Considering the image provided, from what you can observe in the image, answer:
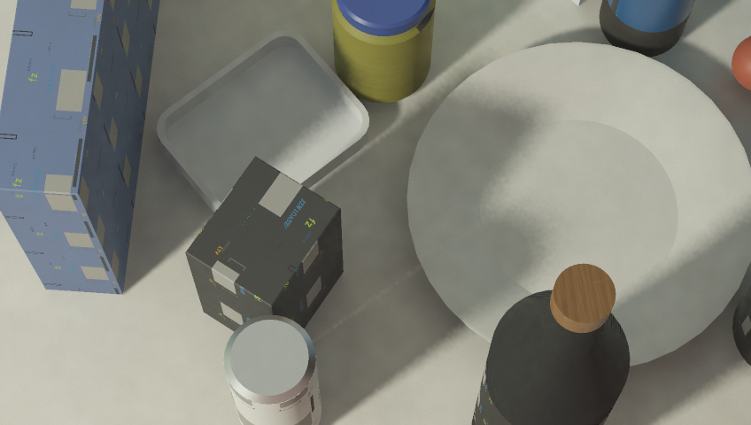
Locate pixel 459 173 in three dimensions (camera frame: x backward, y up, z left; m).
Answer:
(-1.172, 0.026, -0.056)

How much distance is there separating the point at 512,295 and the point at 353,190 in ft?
0.424

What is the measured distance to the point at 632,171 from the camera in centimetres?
118.0

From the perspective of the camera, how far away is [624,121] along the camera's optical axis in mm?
1190

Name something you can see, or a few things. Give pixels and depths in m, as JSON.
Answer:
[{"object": "tray", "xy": [264, 119], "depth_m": 1.193}, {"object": "box", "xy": [267, 251], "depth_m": 1.033}]

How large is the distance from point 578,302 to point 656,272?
330mm

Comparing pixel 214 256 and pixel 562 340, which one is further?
pixel 214 256

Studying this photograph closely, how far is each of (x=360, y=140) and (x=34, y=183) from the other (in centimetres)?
26.9

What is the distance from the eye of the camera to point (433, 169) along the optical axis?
1.164 metres

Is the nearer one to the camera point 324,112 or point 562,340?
point 562,340

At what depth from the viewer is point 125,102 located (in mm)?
1110

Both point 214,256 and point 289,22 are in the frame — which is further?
point 289,22

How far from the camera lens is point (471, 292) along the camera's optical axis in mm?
1138

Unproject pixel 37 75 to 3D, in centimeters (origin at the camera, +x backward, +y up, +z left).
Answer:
(-100.0, 7.8, 19.3)

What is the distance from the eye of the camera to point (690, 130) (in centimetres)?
117.8

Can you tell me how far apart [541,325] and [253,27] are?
0.414m

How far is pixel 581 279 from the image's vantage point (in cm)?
84.2

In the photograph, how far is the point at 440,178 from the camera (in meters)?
1.165
